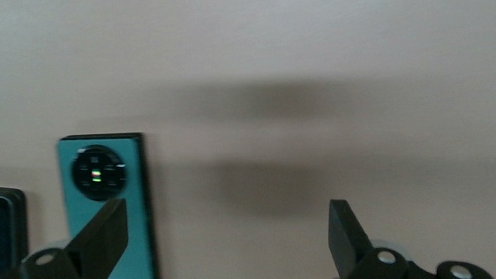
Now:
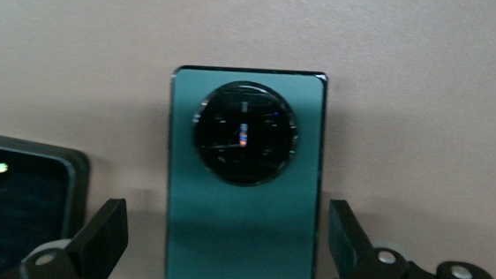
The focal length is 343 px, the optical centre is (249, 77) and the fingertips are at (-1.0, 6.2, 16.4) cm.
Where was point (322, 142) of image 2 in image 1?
[143, 174]
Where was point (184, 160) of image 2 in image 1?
[71, 192]
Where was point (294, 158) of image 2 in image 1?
[127, 184]
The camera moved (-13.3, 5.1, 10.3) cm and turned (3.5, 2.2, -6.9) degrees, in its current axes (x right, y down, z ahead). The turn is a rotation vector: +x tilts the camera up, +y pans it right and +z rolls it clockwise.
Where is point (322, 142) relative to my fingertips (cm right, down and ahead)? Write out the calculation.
Match in image 1: (143, 174)
Lens distortion: small
With the camera's turn undone = (143, 174) rotated by (-3.5, -2.2, 6.9) degrees = (114, 184)
Parallax in x = 114 − 322 = -208 px
Pixels from centre = 114 − 249 = -135 px
Depth = (focal length × move right − pixels from centre × move ahead) ÷ parallax = (343 × (-13.3) − (-135) × 10.3) ÷ (-208) = (-4561.9 − (-1390.5)) ÷ (-208) = -3171.4 ÷ (-208) = 15.2 cm
Right of the camera = (x − centre x) × depth ÷ focal length = (322 − 249) × 15.2 ÷ 343 = 3.2 cm
Down from the camera = (y − centre y) × depth ÷ focal length = (142 − 77) × 15.2 ÷ 343 = 2.9 cm
From the fingertips = (right, down, depth) − fingertips = (3.2, 2.9, 15.2) − (-1.0, 6.2, 16.4) = (4.2, -3.3, -1.2) cm
Between the fingers? no
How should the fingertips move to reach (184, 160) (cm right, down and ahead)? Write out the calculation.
Match in image 1: (71, 192)
Lens distortion: small
With the camera's turn undone = (71, 192) rotated by (-3.5, -2.2, 6.9) degrees = (35, 194)
Parallax in x = 35 − 184 = -149 px
Pixels from centre = 35 − 249 = -214 px
Depth = (focal length × move right − pixels from centre × move ahead) ÷ parallax = (343 × (-13.3) − (-214) × 10.3) ÷ (-149) = (-4561.9 − (-2204.2)) ÷ (-149) = -2357.7 ÷ (-149) = 15.8 cm
Right of the camera = (x − centre x) × depth ÷ focal length = (184 − 249) × 15.8 ÷ 343 = -3.0 cm
Down from the camera = (y − centre y) × depth ÷ focal length = (160 − 77) × 15.8 ÷ 343 = 3.8 cm
From the fingertips = (right, down, depth) − fingertips = (-3.0, 3.8, 15.8) − (-1.0, 6.2, 16.4) = (-2.0, -2.4, -0.6) cm
Between the fingers? no
